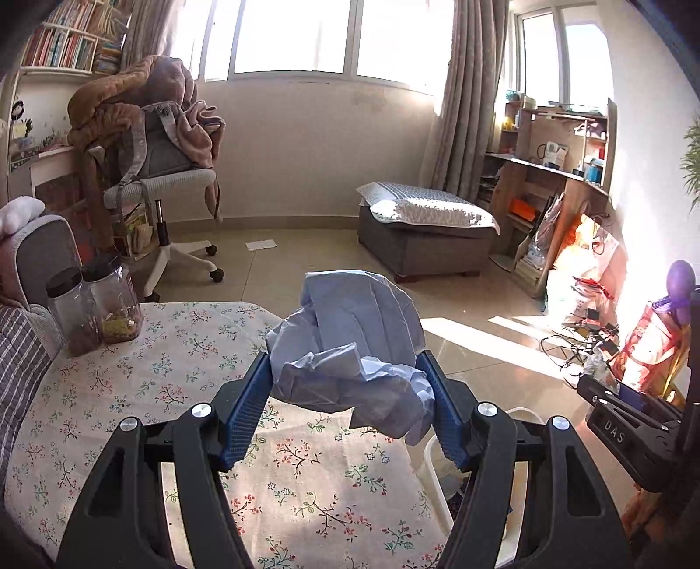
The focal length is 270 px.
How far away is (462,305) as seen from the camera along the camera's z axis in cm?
109.5

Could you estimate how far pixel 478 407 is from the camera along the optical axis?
7.0 centimetres

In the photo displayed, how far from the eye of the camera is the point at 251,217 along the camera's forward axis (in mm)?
1702

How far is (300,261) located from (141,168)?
2.903 ft

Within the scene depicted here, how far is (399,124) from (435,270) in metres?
1.06

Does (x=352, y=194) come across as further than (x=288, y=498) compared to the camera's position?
Yes

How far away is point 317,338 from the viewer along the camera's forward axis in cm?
11.0

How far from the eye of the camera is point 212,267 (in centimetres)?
108.2

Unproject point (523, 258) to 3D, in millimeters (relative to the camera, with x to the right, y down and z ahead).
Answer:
(1022, -184, 1301)

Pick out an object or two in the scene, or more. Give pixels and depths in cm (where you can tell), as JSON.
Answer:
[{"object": "paper scrap", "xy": [260, 244], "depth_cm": 150.7}, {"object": "white office chair", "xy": [161, 188], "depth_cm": 74.2}, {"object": "grey ottoman", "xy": [425, 236], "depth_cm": 112.1}, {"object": "wooden shelf desk", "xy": [551, 174]}, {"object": "crumpled pale blue paper wad", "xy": [351, 345]}, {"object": "floral-cloth table", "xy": [176, 395], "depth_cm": 32.4}]

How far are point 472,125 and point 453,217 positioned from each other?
84.0 cm

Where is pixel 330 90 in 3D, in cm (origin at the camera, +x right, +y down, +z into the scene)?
(-8.9, -125.8, 136.7)

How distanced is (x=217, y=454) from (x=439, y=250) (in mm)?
1230

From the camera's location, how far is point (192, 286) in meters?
1.06

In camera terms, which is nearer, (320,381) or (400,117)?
(320,381)

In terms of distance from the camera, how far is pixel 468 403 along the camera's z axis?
77 millimetres

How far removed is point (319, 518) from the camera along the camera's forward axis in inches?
7.99

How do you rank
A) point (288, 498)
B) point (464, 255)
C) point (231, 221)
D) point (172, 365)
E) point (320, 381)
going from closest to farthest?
point (320, 381), point (288, 498), point (172, 365), point (464, 255), point (231, 221)
